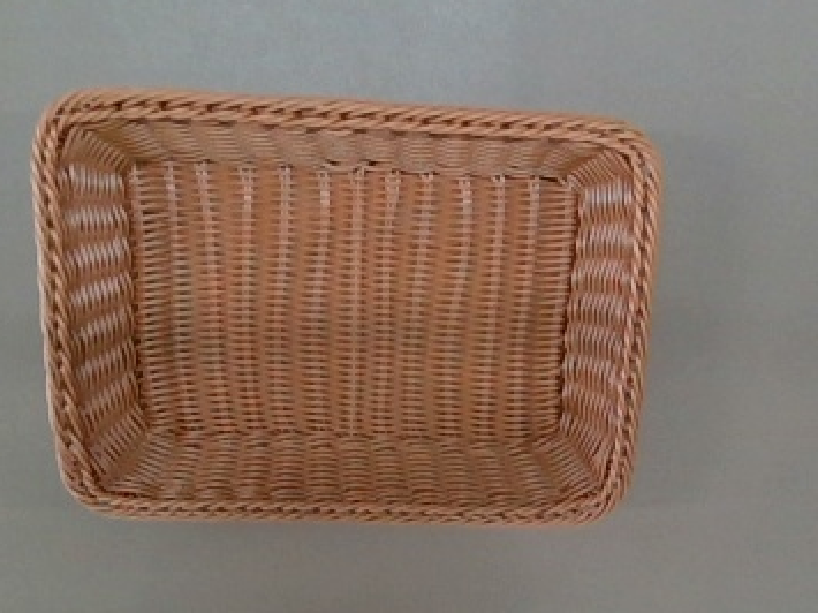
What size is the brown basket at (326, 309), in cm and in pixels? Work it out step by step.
Real span ≈ 34.3 cm
Edges: (41, 300), (647, 324)
Apparent span = √((647 - 41)² + (324 - 300)²) = 606 px
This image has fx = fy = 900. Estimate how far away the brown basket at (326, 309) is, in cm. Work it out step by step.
Distance = focal length × real span / apparent span = 900 × 34.3 / 606 = 50.9 cm
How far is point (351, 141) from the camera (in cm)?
50.4
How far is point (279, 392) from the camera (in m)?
0.58
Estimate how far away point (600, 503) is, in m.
0.55
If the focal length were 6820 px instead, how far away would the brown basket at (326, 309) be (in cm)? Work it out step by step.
Distance = focal length × real span / apparent span = 6820 × 34.3 / 606 = 386.0 cm
